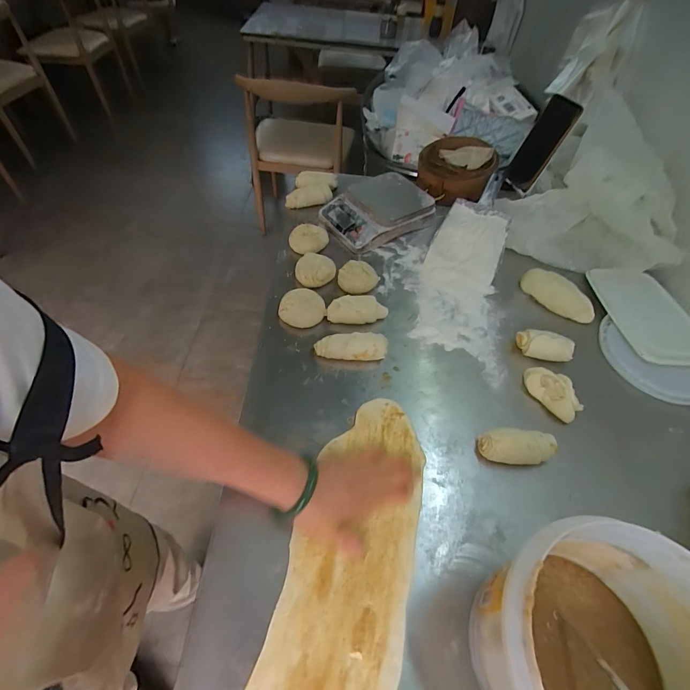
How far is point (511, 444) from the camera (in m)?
0.47
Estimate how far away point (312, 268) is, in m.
0.66
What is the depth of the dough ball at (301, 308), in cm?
62.2
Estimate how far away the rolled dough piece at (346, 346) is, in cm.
57.6
